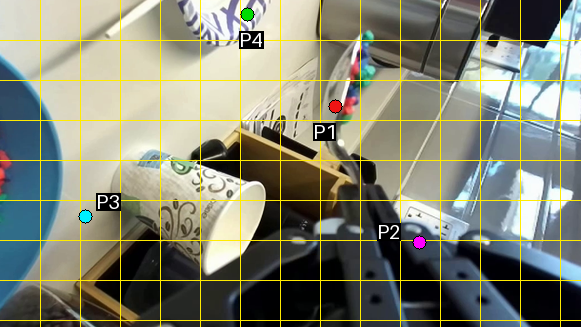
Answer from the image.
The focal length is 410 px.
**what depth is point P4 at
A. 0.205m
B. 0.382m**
B.

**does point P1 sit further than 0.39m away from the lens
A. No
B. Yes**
A.

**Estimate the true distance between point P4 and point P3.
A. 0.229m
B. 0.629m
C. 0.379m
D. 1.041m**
A.

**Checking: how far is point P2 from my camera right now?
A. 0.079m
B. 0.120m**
B.

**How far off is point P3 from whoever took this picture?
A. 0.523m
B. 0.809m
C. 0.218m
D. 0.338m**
D.

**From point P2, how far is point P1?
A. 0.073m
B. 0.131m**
A.

